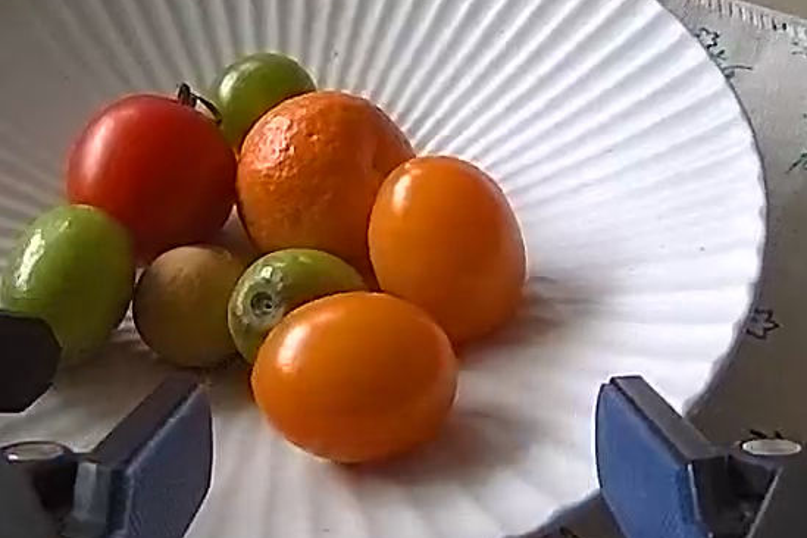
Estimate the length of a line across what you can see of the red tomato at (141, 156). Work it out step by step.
Real size: about 3.8 cm
Endpoints: (95, 114), (221, 229)
Size in the image = sqrt((221 - 95)^2 + (229 - 114)^2) = 171 px
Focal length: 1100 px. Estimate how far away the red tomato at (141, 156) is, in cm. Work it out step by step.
Distance = focal length * real size / size in the image = 1100 * 3.8 / 171 = 24.4 cm
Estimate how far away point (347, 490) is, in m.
0.183
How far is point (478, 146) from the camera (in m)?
0.264
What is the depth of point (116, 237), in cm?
21.6
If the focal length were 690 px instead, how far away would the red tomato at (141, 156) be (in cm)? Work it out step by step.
Distance = focal length * real size / size in the image = 690 * 3.8 / 171 = 15.3 cm
